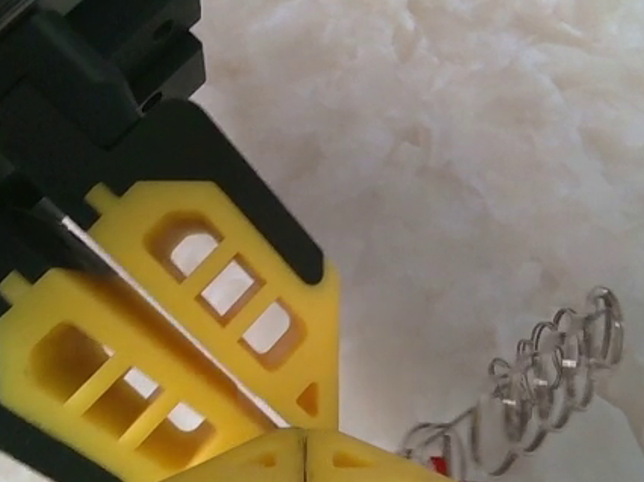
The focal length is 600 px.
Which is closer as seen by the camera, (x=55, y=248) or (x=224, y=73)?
(x=55, y=248)

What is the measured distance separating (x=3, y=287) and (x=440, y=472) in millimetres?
185

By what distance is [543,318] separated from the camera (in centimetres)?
24.8

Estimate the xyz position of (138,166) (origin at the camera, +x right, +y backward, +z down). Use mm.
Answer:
(-28, -90, -11)

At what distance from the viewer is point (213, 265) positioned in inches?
3.83

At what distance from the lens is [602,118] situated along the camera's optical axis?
0.289 meters

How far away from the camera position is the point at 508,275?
0.258 metres

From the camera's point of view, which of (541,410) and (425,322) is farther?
(425,322)

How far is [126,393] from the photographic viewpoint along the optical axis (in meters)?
0.103

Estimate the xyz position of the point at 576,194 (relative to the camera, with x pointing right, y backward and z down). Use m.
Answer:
(0.116, -0.273, -0.021)

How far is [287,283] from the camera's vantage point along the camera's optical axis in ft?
0.338

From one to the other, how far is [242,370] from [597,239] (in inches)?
8.24

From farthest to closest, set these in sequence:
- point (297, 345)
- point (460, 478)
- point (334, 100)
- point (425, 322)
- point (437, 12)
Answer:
point (437, 12), point (334, 100), point (425, 322), point (460, 478), point (297, 345)

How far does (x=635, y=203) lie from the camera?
26.6 centimetres

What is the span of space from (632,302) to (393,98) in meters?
0.150

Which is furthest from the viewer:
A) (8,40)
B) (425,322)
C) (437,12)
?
(437,12)

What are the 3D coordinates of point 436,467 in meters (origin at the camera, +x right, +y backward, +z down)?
(0.043, -0.226, 0.086)

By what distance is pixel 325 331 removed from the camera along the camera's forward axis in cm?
10.8

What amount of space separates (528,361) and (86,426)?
0.625 ft

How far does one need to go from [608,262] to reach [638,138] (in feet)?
0.226

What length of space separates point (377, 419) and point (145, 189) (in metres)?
0.173

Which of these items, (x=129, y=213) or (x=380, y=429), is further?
(x=380, y=429)

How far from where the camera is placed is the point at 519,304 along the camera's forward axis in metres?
0.252
